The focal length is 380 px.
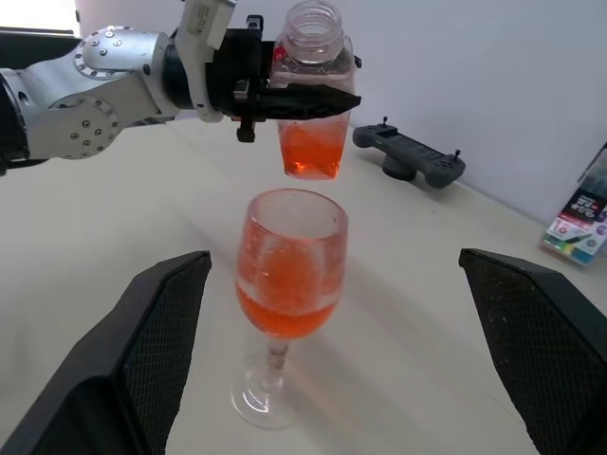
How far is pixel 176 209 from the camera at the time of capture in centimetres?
50.1

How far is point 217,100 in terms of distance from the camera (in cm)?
27.7

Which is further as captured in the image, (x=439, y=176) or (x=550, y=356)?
(x=439, y=176)

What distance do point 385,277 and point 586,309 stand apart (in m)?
0.390

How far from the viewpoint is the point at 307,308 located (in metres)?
0.225

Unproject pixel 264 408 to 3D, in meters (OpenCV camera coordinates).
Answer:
(-0.028, 0.142, 0.291)

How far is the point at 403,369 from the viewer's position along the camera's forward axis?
1.127 feet

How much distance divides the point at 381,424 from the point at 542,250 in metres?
0.435

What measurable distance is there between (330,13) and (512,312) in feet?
0.778

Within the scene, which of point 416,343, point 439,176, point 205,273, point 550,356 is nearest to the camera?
point 550,356

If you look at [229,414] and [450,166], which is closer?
[229,414]

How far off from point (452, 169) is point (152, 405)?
64.4 cm

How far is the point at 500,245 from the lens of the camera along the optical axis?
0.562m

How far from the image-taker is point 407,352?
360 millimetres

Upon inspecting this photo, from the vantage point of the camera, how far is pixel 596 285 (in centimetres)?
51.5

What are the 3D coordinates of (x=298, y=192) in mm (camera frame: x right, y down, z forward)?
(-1, -22, 233)

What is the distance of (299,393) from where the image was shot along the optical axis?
0.306 m

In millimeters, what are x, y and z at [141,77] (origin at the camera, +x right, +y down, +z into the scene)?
(-117, -112, 272)

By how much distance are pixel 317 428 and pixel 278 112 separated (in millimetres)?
243

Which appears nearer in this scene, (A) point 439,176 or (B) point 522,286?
(B) point 522,286

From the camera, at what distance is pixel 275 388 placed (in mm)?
306

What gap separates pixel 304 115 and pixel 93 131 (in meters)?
0.160

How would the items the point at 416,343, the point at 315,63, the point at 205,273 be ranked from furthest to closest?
1. the point at 416,343
2. the point at 315,63
3. the point at 205,273
